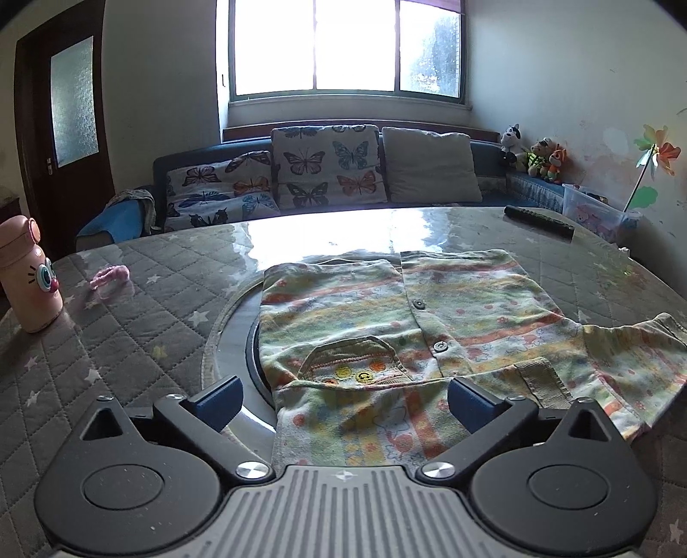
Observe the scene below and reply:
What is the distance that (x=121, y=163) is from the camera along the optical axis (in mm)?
1510

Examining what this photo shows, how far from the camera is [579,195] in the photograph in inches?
49.69

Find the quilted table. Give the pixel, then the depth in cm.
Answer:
(142,326), 29.6 cm

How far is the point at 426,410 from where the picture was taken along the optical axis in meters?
0.202

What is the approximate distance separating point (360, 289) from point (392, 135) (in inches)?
64.98

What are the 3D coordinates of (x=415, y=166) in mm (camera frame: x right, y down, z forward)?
(405, -794, 1730)

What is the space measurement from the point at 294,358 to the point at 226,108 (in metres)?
2.372

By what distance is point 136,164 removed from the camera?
154.2cm

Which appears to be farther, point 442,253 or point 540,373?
point 442,253

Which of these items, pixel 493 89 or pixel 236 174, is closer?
pixel 236 174

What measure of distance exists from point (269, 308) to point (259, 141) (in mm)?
1655

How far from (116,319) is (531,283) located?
0.502 m

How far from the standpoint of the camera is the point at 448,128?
215.3 cm

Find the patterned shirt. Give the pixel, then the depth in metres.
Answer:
(412, 326), 0.302 metres

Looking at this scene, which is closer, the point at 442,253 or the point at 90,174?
the point at 442,253

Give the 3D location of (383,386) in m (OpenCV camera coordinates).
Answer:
(0.026, 0.060, 0.219)

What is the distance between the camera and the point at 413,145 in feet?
5.568

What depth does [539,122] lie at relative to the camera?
166.8 cm

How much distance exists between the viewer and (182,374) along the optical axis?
0.244 metres

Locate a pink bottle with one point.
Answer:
[28, 275]
